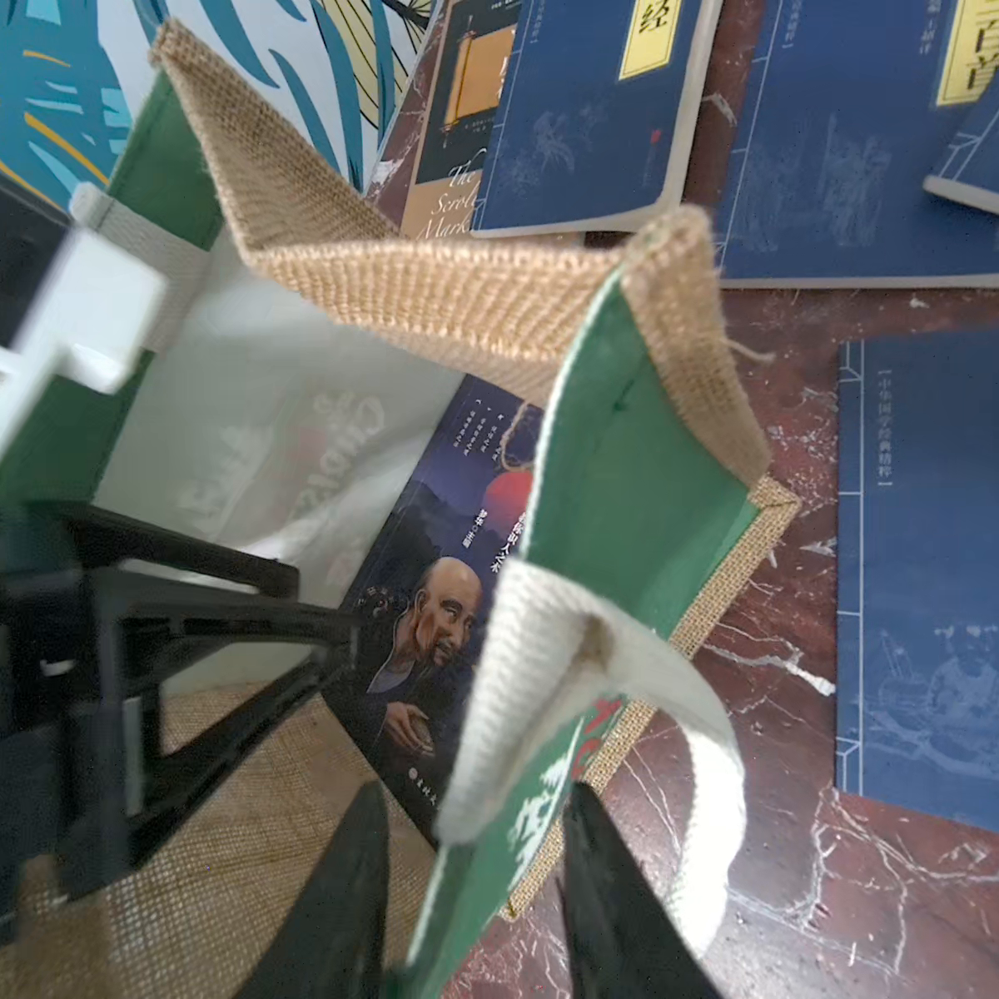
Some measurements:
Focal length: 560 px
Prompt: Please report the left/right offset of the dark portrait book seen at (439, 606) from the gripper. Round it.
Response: 2 centimetres left.

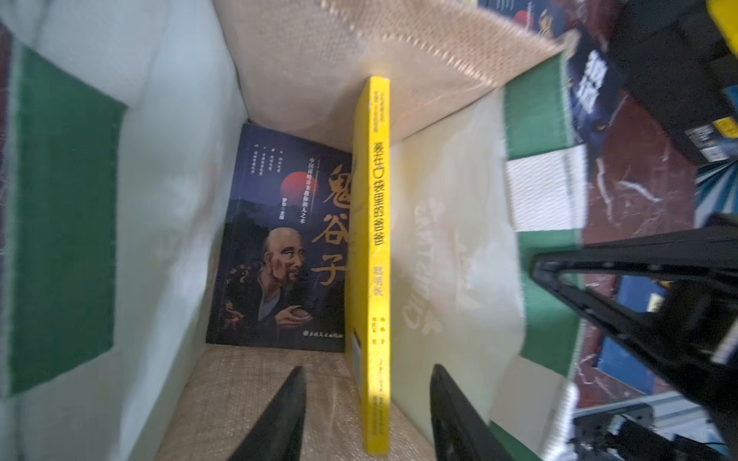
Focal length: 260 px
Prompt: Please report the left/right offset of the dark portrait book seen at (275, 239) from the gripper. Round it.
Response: 9 centimetres left.

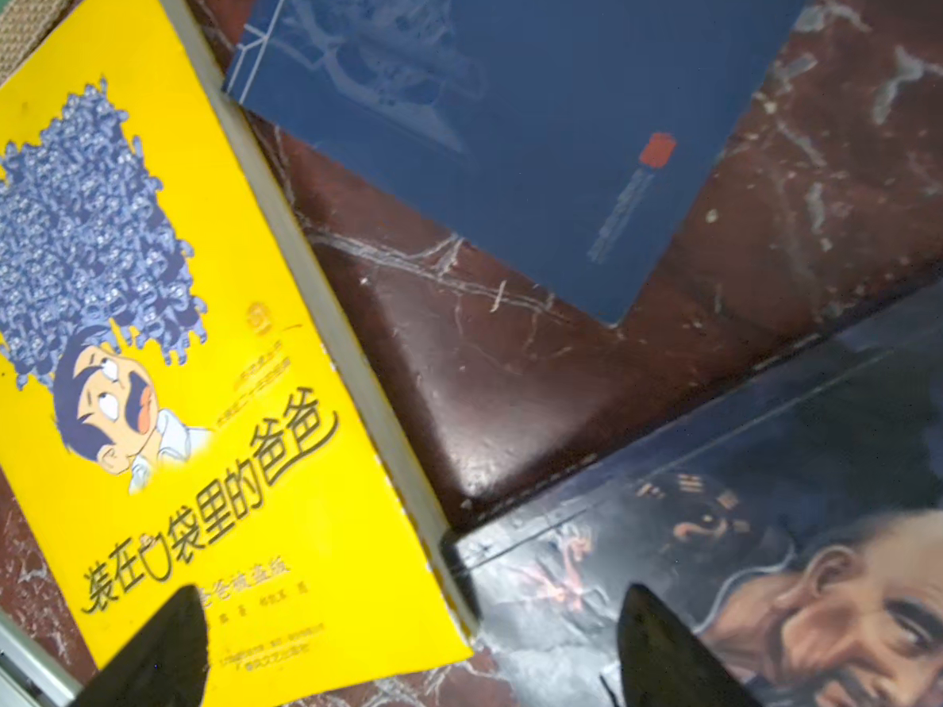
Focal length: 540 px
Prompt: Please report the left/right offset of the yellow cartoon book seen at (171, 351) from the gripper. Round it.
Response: 8 centimetres left.

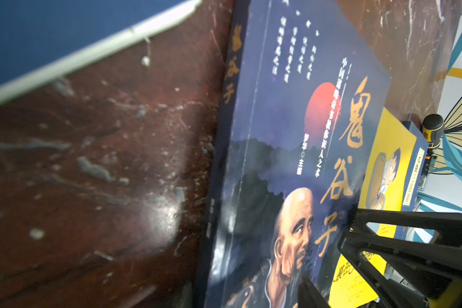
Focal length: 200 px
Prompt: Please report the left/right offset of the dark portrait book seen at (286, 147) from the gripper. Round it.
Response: 2 centimetres right.

